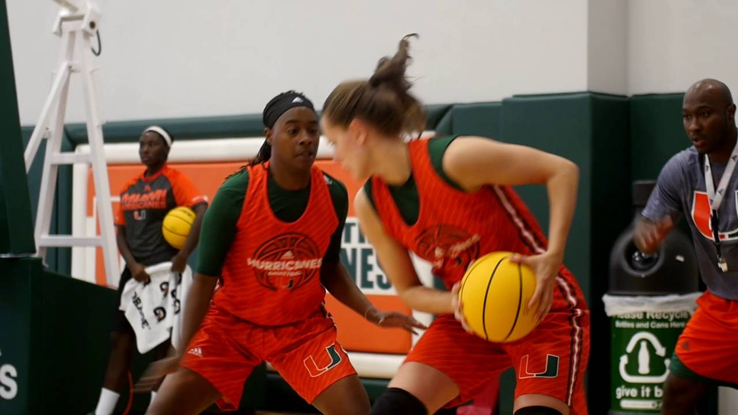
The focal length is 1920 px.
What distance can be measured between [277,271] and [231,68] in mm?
6900

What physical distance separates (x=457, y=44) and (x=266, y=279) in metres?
5.02

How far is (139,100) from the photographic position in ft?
48.8

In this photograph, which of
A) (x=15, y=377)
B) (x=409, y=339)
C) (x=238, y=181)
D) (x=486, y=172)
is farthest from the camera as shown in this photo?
(x=409, y=339)

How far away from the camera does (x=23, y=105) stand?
1587cm

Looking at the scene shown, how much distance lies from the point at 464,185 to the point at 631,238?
4.80 metres

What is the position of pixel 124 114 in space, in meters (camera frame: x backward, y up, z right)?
(-15.00, 0.73, -1.91)

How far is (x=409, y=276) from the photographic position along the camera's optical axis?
6.39 meters

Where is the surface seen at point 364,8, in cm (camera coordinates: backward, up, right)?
(-1295, 134, -3)

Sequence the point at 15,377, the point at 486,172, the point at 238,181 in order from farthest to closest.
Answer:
the point at 15,377, the point at 238,181, the point at 486,172

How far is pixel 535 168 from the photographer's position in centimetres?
570

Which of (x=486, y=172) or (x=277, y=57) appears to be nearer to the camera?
(x=486, y=172)

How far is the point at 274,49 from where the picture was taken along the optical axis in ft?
45.1

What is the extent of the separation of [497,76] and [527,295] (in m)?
6.32

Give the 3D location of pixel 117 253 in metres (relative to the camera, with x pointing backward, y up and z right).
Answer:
(-12.87, -0.31, -1.69)

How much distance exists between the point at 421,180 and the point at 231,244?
1.56 meters

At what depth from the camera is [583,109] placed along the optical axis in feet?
35.8

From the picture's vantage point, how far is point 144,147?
491 inches

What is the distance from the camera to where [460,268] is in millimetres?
6156

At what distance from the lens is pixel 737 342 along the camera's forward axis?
810 centimetres

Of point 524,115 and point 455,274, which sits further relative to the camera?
point 524,115

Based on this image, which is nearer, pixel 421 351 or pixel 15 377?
pixel 421 351

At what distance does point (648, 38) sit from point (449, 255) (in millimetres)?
5677
